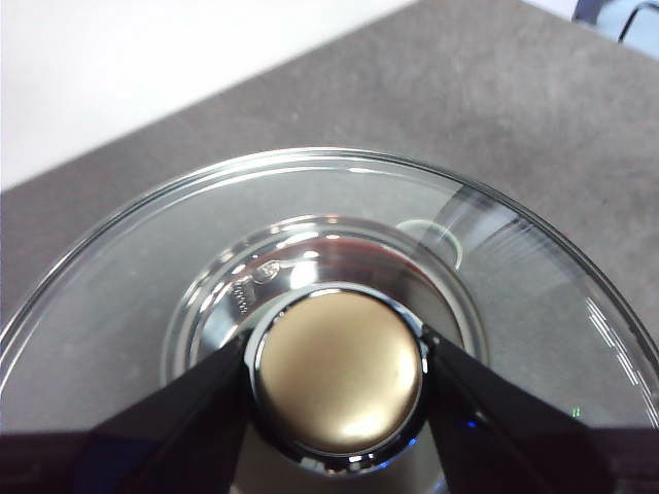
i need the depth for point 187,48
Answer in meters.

The camera is 0.684 m from point 187,48.

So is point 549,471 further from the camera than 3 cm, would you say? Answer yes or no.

Yes

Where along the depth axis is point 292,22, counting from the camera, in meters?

About 0.791 m from the camera.

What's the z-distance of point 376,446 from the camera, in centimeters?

I'd estimate 10.1 cm.

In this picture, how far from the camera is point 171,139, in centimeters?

Its depth is about 70.6 cm.

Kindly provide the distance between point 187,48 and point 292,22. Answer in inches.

approx 7.9 in

